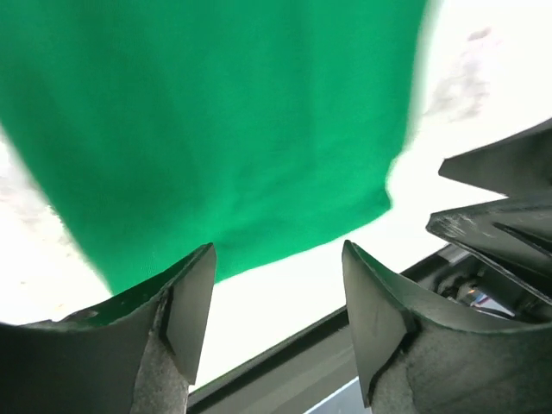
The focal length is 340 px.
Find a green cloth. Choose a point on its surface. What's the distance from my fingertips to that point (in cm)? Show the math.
Where the fingertips would meet: pixel (276, 250), depth ≈ 14.9 cm
Green cloth: pixel (177, 125), depth ≈ 17.9 cm
Ahead = object depth - fingertip depth = 17.9 - 14.9 = 3.0 cm
Right of the fingertips ≈ -5.3 cm
Down from the fingertips ≈ -6.3 cm
Distance = √(ahead² + right² + down²) = √(3.0² + (-5.3)² + (-6.3)²) = 8.8 cm
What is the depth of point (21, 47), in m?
0.14
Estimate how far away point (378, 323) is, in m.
0.09
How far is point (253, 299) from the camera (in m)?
0.28
